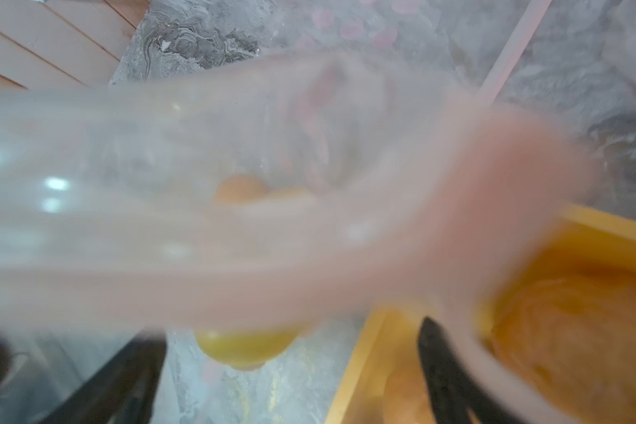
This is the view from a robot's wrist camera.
Current distance from fingertips to the yellow tray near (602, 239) in centimetres? Digits only.
=> 15.2
